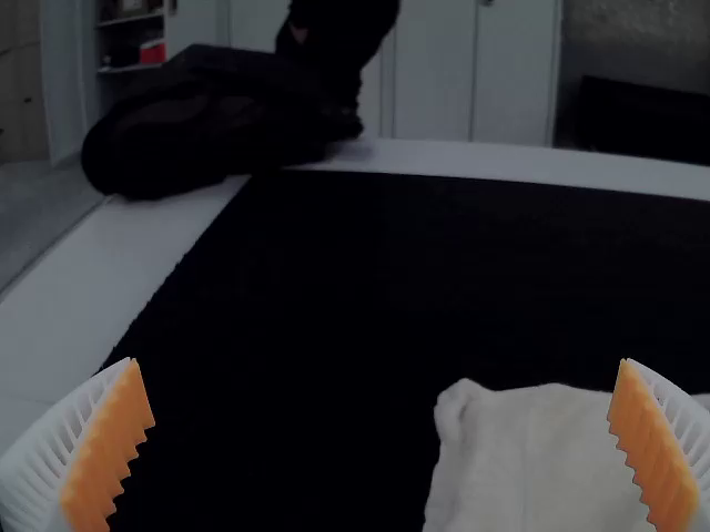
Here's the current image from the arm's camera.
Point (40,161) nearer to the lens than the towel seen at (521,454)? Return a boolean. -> False
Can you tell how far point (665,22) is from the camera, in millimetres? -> I'd estimate 3573 millimetres.
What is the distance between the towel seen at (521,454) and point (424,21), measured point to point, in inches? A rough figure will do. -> Approximately 131 inches.
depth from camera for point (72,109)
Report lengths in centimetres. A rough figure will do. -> 356 centimetres, roughly.
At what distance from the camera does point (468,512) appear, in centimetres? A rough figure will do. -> Roughly 31 centimetres.
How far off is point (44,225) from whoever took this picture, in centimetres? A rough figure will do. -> Estimated at 313 centimetres.
